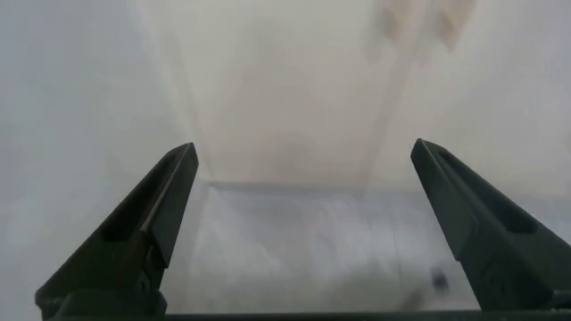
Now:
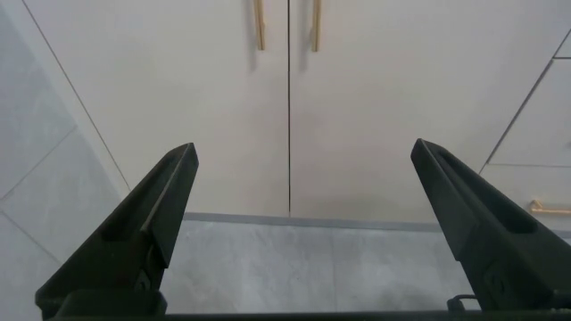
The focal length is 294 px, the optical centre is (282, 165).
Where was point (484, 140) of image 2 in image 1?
[561, 133]
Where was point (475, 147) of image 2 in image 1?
[549, 139]
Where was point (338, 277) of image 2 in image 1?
[397, 248]
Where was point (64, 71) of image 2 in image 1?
[182, 59]
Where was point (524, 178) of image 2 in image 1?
out of view
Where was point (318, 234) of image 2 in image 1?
[374, 208]
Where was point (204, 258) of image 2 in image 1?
[274, 230]
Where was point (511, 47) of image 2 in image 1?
out of view
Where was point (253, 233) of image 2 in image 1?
[316, 207]
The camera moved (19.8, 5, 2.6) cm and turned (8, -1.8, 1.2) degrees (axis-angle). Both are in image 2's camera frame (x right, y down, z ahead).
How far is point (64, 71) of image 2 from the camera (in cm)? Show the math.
In image 1: (182, 59)
Lens distortion: small
Corrected for the turn = (182, 59) rotated by (-8, 1.8, -1.2) degrees = (194, 106)
Shift in x = 194 - 64 = 130 px
Pixels from centre = 194 - 282 = -88 px
Depth = (focal length × move right - pixels from centre × move ahead) / shift = (294 × 19.8 - (-88) × 2.6) / 130 = (5821.2 - (-228.8)) / 130 = 6050 / 130 = 46.5 cm
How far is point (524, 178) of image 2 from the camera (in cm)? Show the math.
In image 1: out of view, so can't triangulate
Depth by eye ≈ 58.5 cm
